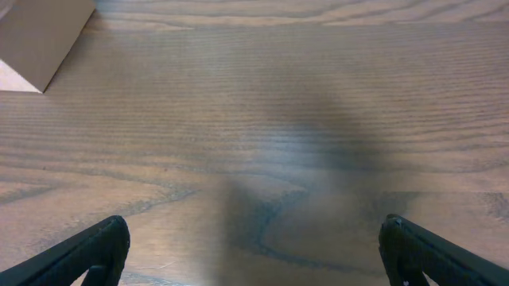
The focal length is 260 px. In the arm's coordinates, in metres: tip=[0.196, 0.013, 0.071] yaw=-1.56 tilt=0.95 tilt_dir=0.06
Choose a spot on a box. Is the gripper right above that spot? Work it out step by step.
Box: at (41, 23)
Going straight down, the gripper lands at: (260, 259)
Error right in the picture: about -0.199 m
Error up in the picture: about 0.193 m
Picture right, in the arm's axes = (cos(yaw), sin(yaw)) = (cos(-1.56), sin(-1.56)) = (0.011, -1.000)
Picture up, in the arm's axes = (-sin(yaw), cos(yaw)) = (1.000, 0.011)
Move = error right * picture right + error up * picture up = -0.199 * (0.011, -1.000) + 0.193 * (1.000, 0.011) = (0.191, 0.201) m
Goal = tip + move = (0.196, 0.013) + (0.191, 0.201) = (0.387, 0.214) m
Length of the move = sqrt(0.191^2 + 0.201^2) = 0.277 m
Lined up (within 0.02 m)? 0.277 >= 0.02, so no
